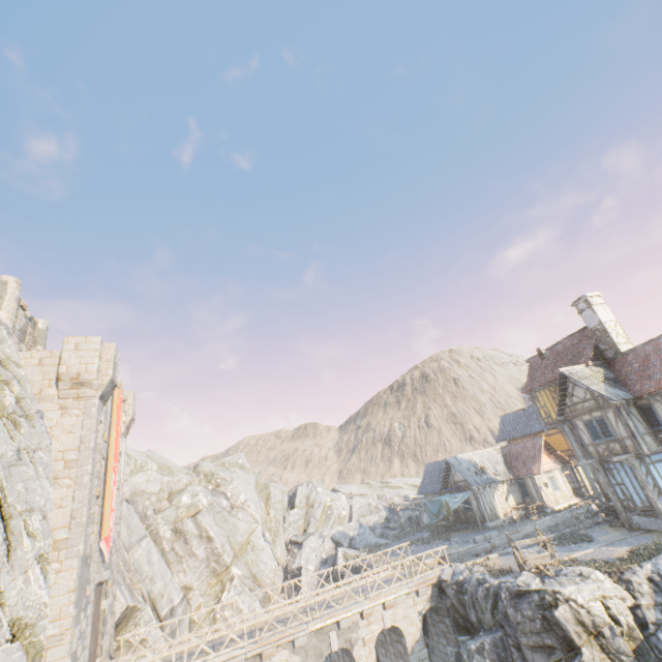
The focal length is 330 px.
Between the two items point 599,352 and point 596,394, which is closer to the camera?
point 596,394

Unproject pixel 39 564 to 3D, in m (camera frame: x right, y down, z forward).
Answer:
(-7.04, 5.64, 8.00)

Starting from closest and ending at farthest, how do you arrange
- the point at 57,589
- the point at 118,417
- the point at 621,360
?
the point at 57,589 → the point at 118,417 → the point at 621,360

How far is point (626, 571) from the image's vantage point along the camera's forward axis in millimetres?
13766

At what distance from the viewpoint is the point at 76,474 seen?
14.2 metres

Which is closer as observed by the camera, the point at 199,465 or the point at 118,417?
the point at 118,417

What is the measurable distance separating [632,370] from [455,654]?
19.8m

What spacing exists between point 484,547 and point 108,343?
2831 cm

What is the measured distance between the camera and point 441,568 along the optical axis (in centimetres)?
1986

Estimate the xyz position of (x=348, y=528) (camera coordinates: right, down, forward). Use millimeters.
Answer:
(1885, 21766, 36562)

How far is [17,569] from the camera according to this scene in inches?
294

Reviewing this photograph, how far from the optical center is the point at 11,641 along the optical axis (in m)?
6.59

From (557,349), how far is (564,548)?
15.0 m

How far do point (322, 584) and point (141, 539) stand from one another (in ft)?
54.4

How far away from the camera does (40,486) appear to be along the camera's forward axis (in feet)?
29.8

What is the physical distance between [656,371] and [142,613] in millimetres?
35383

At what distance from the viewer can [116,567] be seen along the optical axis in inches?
765

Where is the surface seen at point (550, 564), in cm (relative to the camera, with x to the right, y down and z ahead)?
(1155, 1225, 1739)

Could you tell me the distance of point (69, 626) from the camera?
12.1 meters

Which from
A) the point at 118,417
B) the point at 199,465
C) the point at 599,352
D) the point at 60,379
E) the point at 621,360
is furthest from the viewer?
the point at 199,465

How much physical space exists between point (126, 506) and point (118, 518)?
7016 millimetres

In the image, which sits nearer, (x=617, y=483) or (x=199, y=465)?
(x=617, y=483)

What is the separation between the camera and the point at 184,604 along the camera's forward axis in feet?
82.9
